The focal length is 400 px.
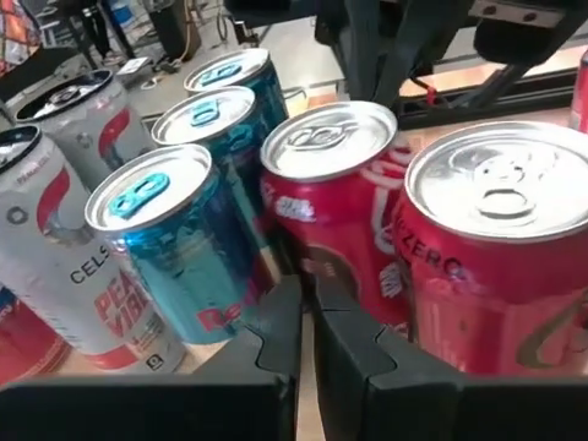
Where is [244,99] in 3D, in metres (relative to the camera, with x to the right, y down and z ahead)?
(-0.023, -0.055, 0.181)

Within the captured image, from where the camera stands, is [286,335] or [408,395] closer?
[408,395]

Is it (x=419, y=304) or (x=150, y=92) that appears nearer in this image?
(x=419, y=304)

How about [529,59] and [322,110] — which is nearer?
[322,110]

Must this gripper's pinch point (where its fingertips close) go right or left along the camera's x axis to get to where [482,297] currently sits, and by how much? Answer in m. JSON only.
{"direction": "right", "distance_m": 0.049}

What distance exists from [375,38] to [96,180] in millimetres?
150

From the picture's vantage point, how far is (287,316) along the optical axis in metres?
0.08

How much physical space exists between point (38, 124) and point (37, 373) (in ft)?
0.56

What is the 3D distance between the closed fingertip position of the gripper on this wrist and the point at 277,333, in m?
0.04

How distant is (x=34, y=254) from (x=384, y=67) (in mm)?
171

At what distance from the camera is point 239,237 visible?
0.16 metres

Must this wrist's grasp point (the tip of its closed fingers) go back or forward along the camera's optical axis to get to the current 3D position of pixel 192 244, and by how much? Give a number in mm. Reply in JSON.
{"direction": "forward", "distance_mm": 28}

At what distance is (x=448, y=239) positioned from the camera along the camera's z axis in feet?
0.36

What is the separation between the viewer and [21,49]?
4.79m

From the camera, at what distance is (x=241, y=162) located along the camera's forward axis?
0.17 metres

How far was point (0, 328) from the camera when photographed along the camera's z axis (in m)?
0.23

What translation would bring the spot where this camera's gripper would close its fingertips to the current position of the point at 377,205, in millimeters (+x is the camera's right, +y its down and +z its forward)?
(26, -25, 26)

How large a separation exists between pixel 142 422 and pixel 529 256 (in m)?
0.10

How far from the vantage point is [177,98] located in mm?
3411

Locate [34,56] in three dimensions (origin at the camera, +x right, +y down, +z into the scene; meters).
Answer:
(-3.236, -2.045, 4.707)

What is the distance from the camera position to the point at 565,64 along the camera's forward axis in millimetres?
636

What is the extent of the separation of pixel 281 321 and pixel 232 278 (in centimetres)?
8.2

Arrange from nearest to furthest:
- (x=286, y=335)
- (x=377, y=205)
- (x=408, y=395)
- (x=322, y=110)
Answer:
(x=408, y=395), (x=286, y=335), (x=377, y=205), (x=322, y=110)

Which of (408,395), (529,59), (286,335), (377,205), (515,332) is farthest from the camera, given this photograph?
(529,59)

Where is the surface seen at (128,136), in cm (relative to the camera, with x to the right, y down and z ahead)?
(-8.8, -4.4, 20.3)

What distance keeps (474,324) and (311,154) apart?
0.07m

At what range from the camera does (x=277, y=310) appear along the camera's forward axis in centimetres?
8.1
